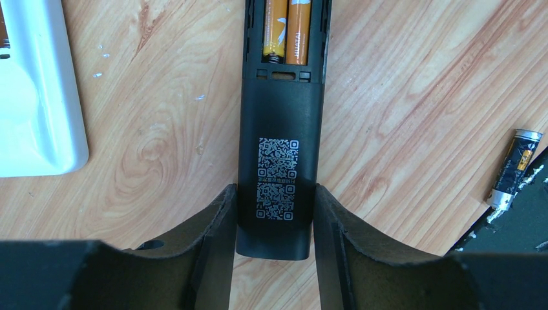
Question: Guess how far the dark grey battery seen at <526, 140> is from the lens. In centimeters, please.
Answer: about 13.7 centimeters

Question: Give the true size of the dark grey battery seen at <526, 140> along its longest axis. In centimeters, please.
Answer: about 4.3 centimeters

